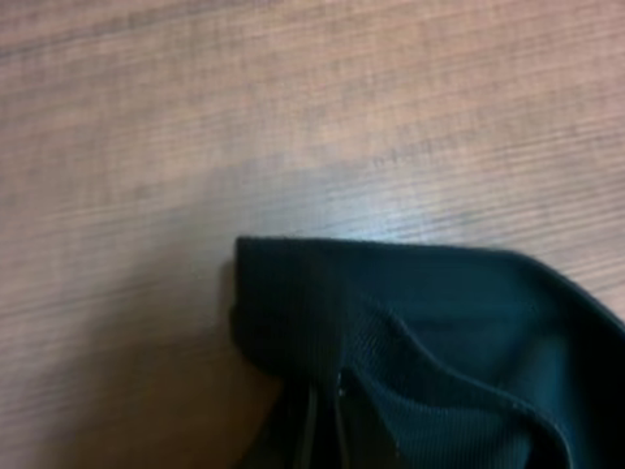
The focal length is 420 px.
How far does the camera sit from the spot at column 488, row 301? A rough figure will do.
The camera is 11 centimeters from the spot at column 488, row 301.
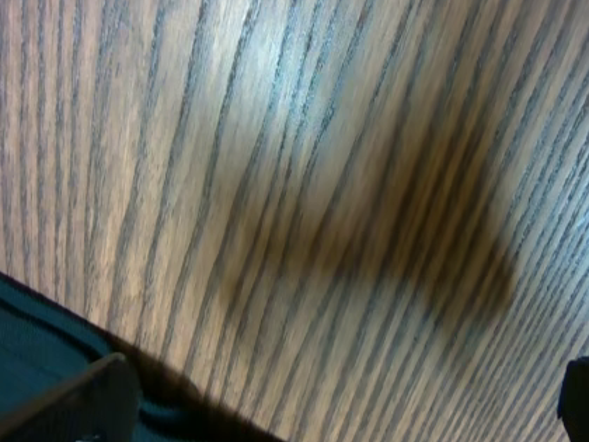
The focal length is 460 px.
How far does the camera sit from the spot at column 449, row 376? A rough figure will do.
The camera is 12 centimeters from the spot at column 449, row 376.
